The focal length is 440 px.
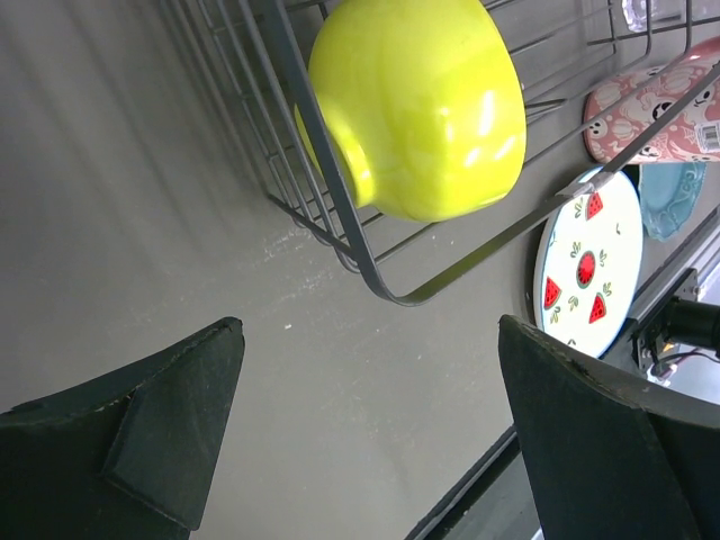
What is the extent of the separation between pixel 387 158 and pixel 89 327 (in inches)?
6.24

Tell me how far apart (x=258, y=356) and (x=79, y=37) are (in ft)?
0.58

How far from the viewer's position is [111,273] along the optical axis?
20.6cm

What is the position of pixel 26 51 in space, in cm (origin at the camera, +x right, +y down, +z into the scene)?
(-13.6, -8.8, 17.5)

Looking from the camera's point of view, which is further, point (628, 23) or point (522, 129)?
point (628, 23)

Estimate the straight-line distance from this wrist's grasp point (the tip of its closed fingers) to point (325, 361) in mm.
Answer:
147

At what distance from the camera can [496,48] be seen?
0.494 ft

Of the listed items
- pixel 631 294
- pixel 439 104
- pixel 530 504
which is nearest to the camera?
pixel 439 104

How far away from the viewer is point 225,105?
0.737ft

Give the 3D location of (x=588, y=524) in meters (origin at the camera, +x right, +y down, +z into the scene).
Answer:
(0.043, 0.049, 0.084)

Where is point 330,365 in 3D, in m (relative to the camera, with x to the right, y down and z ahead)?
(-0.024, 0.062, 0.291)

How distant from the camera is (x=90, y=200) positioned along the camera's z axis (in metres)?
0.20

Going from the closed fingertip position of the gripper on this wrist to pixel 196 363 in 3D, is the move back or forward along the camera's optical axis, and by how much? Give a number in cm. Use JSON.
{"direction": "back", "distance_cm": 3.6}

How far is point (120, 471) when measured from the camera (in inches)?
3.17

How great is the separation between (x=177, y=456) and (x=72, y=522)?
0.101ft

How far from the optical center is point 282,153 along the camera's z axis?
23.2cm

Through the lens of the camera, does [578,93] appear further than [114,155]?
Yes

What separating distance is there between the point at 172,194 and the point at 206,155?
0.03 meters

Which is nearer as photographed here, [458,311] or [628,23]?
[458,311]

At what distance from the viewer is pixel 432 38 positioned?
0.480 ft

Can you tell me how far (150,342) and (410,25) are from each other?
0.19 m

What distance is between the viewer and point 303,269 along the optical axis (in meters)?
0.27

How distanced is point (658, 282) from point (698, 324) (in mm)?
70

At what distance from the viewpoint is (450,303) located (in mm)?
353

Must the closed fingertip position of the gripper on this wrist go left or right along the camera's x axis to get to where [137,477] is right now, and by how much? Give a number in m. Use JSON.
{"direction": "left", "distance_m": 0.046}

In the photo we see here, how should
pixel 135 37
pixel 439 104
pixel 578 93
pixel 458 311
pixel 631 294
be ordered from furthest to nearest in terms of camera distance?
pixel 631 294
pixel 578 93
pixel 458 311
pixel 135 37
pixel 439 104

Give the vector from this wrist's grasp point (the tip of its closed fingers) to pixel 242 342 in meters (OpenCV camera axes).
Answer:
(-0.044, 0.006, 0.002)
